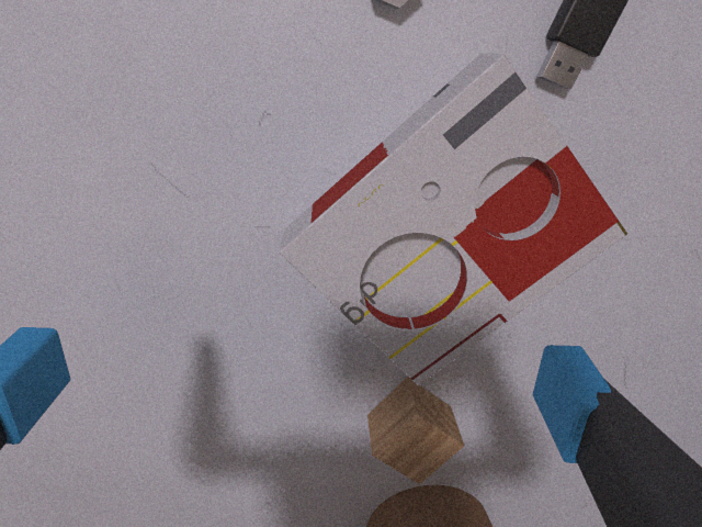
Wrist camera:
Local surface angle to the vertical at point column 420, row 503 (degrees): 5
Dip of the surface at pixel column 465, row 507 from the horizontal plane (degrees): 85
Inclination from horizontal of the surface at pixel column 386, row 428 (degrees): 90
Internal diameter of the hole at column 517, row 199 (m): 0.03
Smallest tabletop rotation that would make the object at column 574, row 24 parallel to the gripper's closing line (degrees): 71
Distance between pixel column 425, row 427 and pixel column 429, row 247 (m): 0.07
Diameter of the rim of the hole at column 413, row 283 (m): 0.04
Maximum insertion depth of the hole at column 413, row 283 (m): 0.01
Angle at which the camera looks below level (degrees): 66
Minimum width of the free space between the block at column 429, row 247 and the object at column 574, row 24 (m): 0.01
